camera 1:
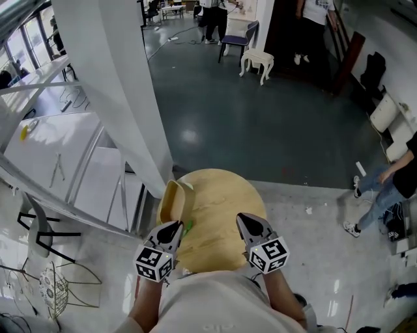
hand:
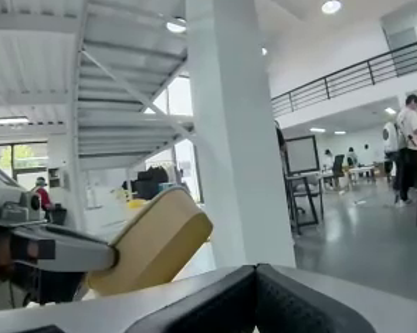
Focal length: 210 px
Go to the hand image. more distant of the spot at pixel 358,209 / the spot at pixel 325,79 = The spot at pixel 325,79
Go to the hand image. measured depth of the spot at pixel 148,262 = 0.23 meters
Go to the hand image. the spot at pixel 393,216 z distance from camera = 2.13 meters
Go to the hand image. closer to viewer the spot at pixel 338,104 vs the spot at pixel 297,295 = The spot at pixel 297,295
